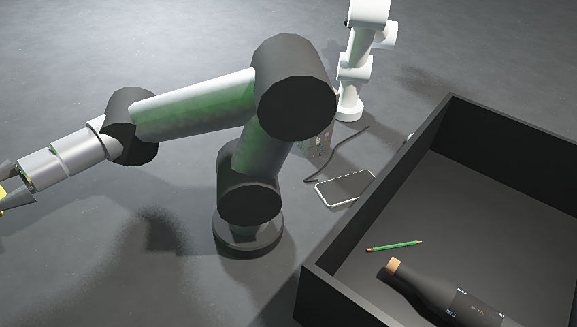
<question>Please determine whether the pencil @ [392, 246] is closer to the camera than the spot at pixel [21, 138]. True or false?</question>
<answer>True</answer>
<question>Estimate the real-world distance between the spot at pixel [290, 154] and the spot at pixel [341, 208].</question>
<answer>0.203 m</answer>
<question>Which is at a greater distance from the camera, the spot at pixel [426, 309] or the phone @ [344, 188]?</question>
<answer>The phone @ [344, 188]</answer>
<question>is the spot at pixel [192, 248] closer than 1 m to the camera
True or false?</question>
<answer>True</answer>
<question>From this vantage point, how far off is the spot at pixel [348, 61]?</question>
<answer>0.935 m</answer>
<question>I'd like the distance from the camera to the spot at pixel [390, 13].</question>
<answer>1.649 m</answer>
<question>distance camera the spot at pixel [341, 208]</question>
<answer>0.811 m</answer>
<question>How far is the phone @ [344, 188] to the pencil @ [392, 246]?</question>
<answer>0.172 m</answer>
